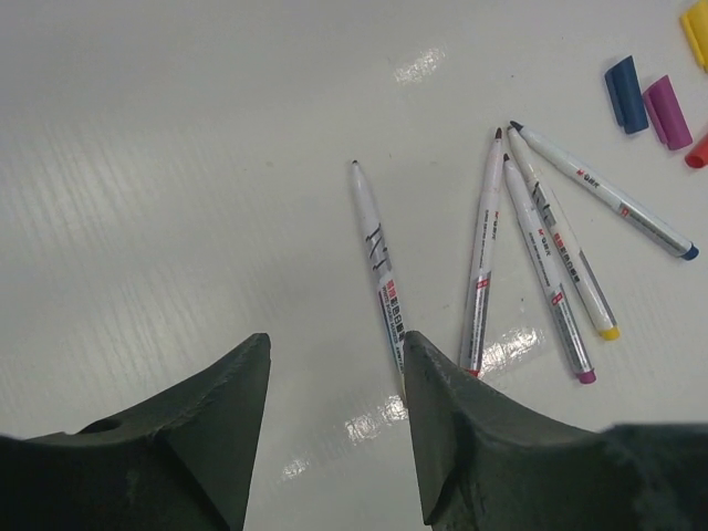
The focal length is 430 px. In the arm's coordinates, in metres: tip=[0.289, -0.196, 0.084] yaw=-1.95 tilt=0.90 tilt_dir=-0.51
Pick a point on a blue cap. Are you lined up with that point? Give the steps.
Blue cap: at (621, 77)
Going straight down, the gripper lands at: (319, 327)
Offset right in the image ≈ 0.167 m
Offset up in the image ≈ 0.138 m
Image right, in the arm's axes = (cos(yaw), sin(yaw)) = (cos(-1.95), sin(-1.95)) = (-0.370, -0.929)
Image up, in the arm's axes = (-sin(yaw), cos(yaw)) = (0.929, -0.370)
Move = offset right · image right + offset up · image up = 0.167 · (-0.370, -0.929) + 0.138 · (0.929, -0.370) = (0.066, -0.206) m
Target = tip + move = (0.289, -0.196) + (0.066, -0.206) = (0.355, -0.402) m
Distance to move = √(0.066² + (-0.206)²) = 0.216 m
Lined up (within 0.02 m)? 0.216 ≥ 0.02, so no
